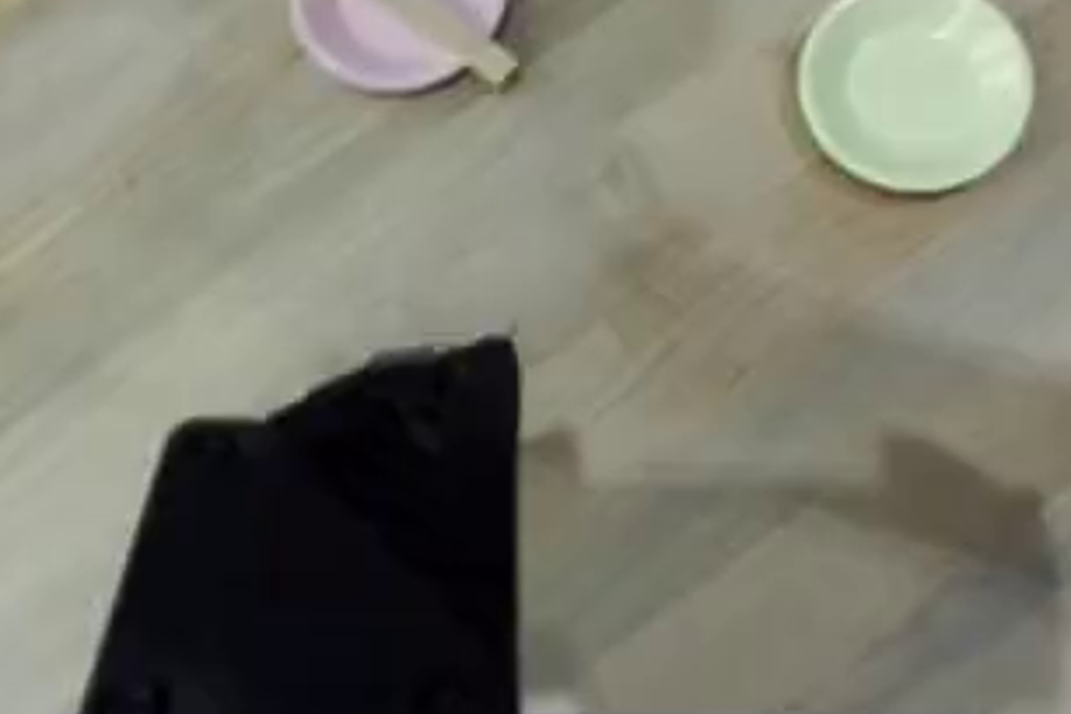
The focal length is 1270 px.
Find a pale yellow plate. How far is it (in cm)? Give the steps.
Pixel: (918, 82)
Edge pixels: (799, 84), (1034, 84)
Apparent size = 1034 - 799 = 235 px
Real size ≈ 8.0 cm
Distance from the camera = focal length · real size / apparent size = 1270 · 8.0 / 235 = 43.2 cm
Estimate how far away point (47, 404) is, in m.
0.447
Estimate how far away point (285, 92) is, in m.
0.469
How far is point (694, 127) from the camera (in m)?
0.454
